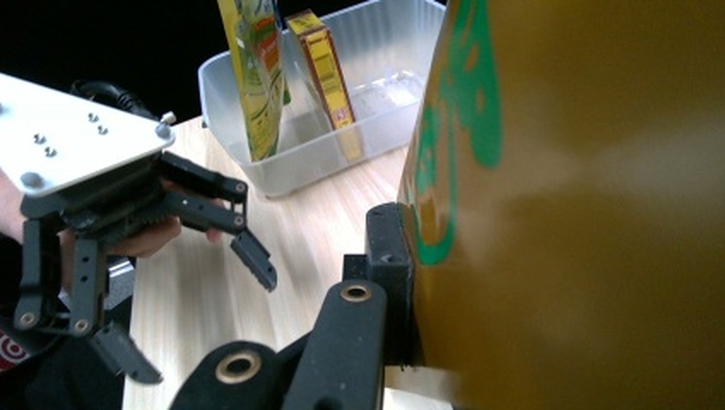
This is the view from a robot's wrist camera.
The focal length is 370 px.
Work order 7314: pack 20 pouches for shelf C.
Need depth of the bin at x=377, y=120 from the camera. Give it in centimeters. Approximately 32.0 centimetres
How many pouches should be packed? The work order calls for 20 pouches.
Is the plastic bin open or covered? The plastic bin is open at the top.
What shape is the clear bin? Rectangular with rounded corners
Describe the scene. A light wooden table holds a translucent plastic bin with a couple of colorful packages inside. A black jointed gripper with a white plate is on the left, with a person's hand near it. A large brownish-yellow item with green markings fills the right side, next to another black gripper finger.
